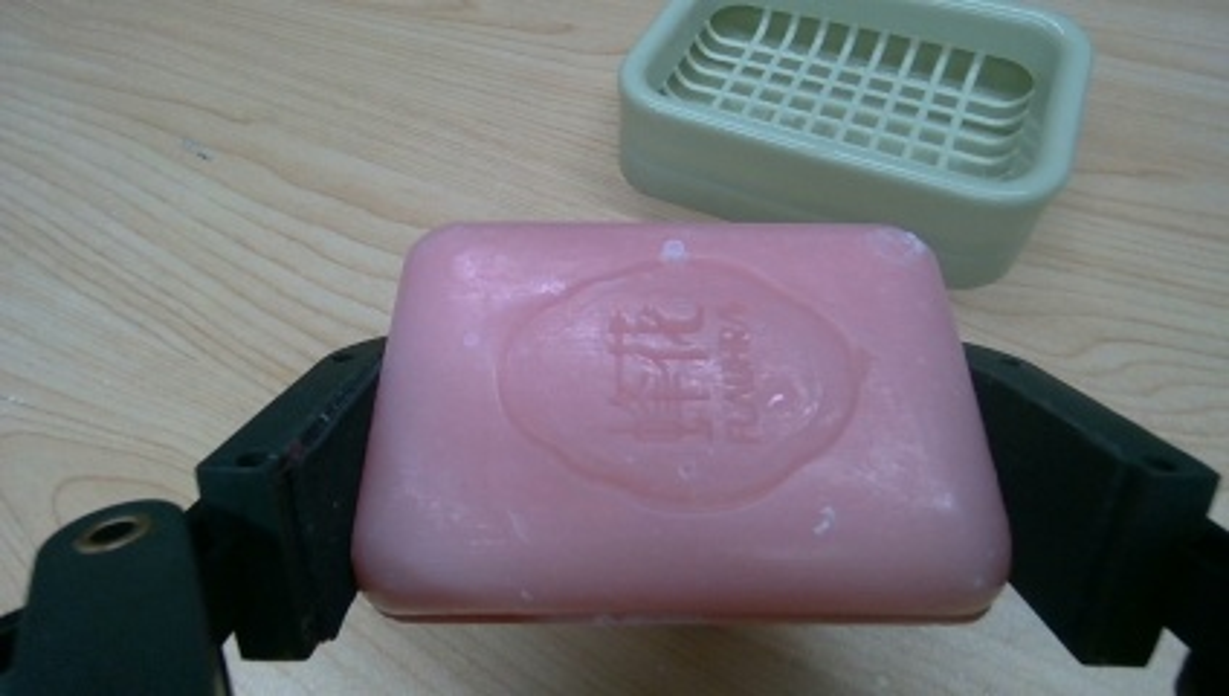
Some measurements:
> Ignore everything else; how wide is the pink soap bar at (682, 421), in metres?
Maybe 0.048 m.
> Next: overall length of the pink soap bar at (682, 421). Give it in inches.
Maybe 2.8 in.
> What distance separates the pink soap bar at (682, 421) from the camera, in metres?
Looks like 0.072 m.
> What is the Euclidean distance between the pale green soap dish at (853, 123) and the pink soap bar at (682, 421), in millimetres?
It comes to 161 mm.
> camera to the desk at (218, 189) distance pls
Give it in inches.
I'd estimate 8.5 in.
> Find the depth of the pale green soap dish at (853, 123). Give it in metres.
0.195 m, roughly.
